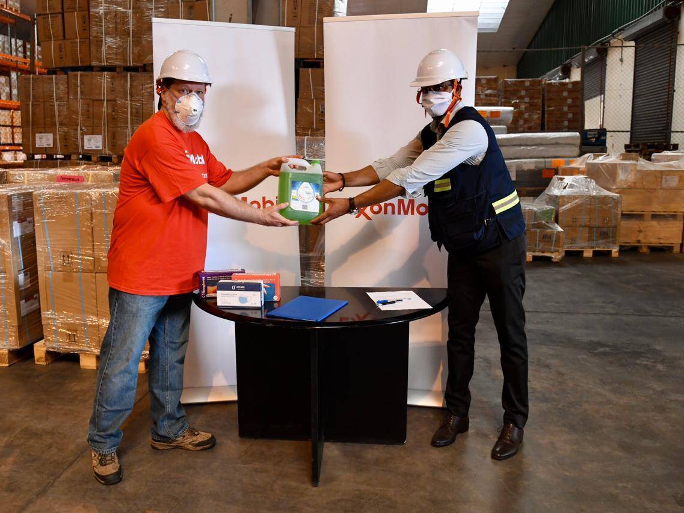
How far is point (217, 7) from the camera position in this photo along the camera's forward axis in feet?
18.2

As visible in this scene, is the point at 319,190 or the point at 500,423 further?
the point at 500,423

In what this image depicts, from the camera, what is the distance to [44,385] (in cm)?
371

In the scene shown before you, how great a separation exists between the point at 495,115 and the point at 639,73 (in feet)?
17.3

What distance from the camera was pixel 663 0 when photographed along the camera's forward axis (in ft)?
36.2

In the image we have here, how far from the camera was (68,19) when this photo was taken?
20.1 feet

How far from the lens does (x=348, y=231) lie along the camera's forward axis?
3414mm

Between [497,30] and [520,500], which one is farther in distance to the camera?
[497,30]

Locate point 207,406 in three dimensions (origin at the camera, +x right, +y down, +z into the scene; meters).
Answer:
(-0.80, 0.90, 3.46)

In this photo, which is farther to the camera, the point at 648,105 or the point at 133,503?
the point at 648,105

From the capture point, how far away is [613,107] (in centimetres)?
1376

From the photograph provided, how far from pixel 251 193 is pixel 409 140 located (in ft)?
3.15

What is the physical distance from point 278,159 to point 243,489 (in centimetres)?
159

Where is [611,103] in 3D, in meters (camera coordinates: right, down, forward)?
(6.26, -3.57, 13.79)

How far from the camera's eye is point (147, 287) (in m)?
2.47

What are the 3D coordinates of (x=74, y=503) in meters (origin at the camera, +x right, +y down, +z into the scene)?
(-1.13, 1.04, 2.44)

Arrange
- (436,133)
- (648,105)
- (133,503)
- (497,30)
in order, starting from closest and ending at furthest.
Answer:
(133,503) → (436,133) → (648,105) → (497,30)

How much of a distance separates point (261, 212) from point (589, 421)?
220 cm

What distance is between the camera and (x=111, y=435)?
8.54 feet

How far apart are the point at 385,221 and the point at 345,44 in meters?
1.01

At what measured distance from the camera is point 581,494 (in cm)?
257

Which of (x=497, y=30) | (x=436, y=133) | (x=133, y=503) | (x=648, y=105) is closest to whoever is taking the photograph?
(x=133, y=503)

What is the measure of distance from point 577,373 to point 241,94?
112 inches
